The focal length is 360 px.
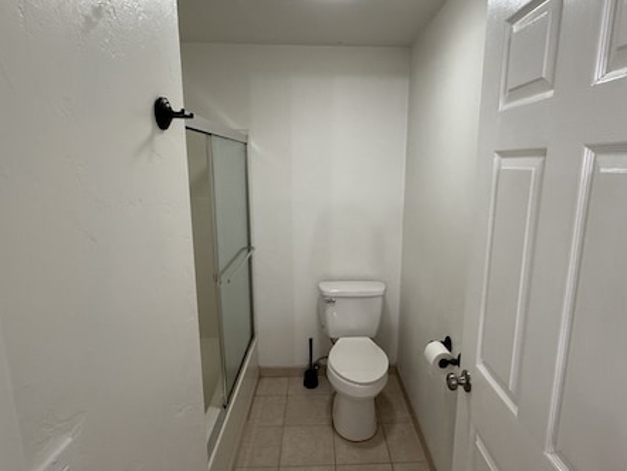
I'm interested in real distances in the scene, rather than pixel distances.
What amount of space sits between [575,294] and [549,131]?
313 mm

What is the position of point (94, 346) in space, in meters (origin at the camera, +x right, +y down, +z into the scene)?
(-0.36, 0.19, 0.63)

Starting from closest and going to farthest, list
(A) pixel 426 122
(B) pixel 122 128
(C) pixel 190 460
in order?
(B) pixel 122 128
(C) pixel 190 460
(A) pixel 426 122

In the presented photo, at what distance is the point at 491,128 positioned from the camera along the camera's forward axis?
0.90 meters

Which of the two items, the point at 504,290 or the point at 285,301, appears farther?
the point at 285,301

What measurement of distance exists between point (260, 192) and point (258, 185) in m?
0.05

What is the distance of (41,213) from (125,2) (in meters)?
0.46

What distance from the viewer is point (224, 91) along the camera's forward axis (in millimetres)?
2258

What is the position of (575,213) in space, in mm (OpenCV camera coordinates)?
(461, -39, 595)

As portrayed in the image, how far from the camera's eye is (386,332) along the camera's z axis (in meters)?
2.58

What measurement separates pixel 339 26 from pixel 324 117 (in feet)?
1.76

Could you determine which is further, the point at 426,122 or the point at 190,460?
the point at 426,122

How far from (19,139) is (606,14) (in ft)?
2.83

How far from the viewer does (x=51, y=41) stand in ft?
1.74

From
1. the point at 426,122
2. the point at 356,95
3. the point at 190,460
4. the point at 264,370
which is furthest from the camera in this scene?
the point at 264,370

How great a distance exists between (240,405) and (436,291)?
1285mm

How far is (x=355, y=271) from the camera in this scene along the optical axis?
2478 millimetres

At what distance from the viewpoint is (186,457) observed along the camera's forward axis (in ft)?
3.30

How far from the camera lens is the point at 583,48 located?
57 cm

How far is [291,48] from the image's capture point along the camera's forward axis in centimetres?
220

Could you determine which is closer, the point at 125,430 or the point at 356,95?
the point at 125,430

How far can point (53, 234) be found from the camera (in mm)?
535

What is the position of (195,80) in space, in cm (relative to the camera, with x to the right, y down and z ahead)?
(-71, -96, 225)
